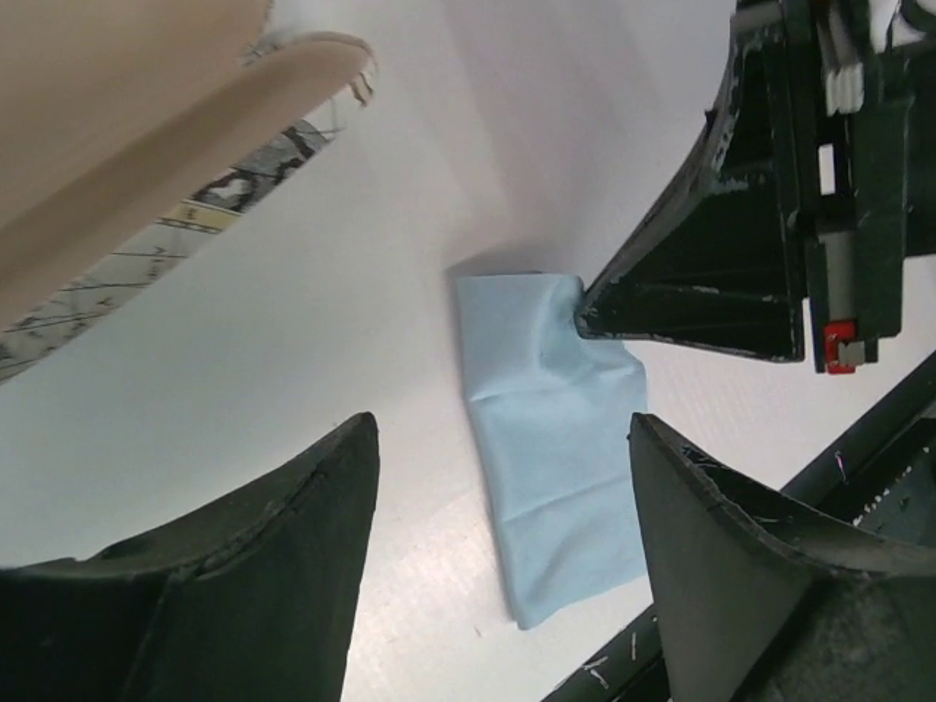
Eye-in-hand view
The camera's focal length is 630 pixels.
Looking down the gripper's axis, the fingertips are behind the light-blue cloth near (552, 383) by 2.7 inches.
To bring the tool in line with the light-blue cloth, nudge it right.
